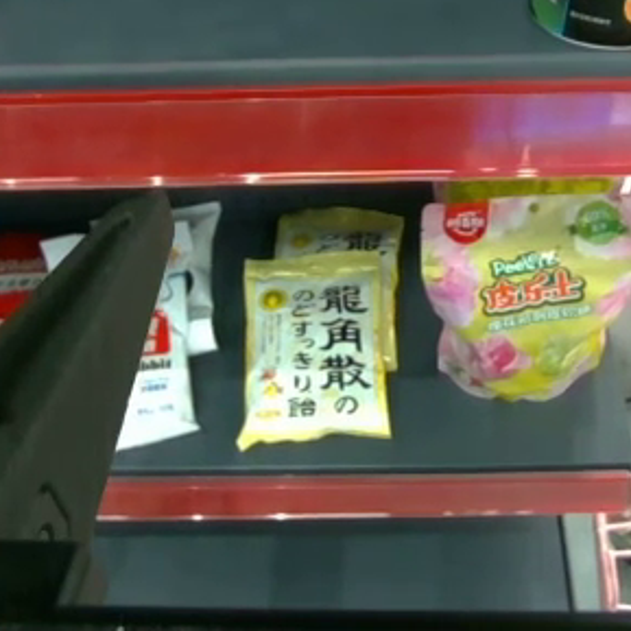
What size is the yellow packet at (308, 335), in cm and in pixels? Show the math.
Actual size ≈ 18.7 cm
Edges: (304, 258), (314, 437)
Apparent size = √((314 − 304)² + (437 − 258)²) = 179 px
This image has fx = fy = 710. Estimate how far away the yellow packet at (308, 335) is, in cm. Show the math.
Depth = focal length × actual size ÷ apparent size = 710 × 18.7 ÷ 179 = 74.2 cm
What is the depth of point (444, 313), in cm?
62.4
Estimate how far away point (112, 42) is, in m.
0.312
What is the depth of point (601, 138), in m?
0.306
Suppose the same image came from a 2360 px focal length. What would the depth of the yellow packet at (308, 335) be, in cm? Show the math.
Depth = focal length × actual size ÷ apparent size = 2360 × 18.7 ÷ 179 = 246.5 cm
